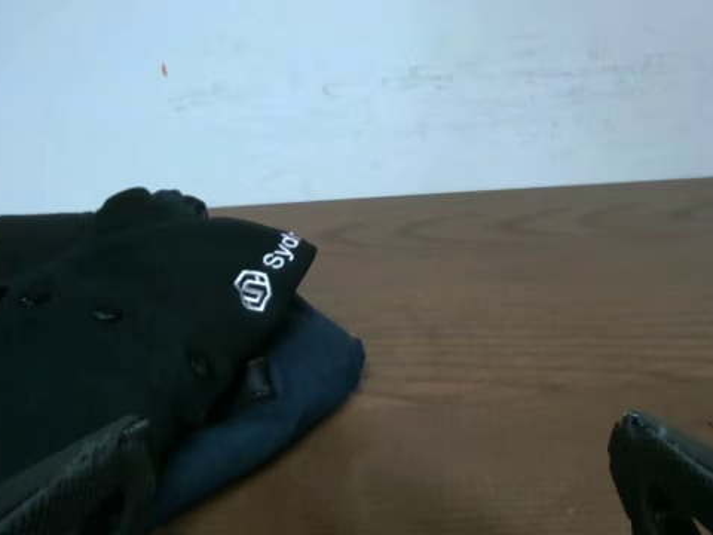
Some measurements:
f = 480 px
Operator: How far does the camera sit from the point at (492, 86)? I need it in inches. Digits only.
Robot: 21.7
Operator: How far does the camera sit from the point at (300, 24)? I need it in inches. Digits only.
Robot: 20.6
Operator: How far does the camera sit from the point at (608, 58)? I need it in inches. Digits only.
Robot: 21.0
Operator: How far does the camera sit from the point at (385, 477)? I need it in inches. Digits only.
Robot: 10.9
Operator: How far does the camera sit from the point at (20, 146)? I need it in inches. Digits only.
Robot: 23.4
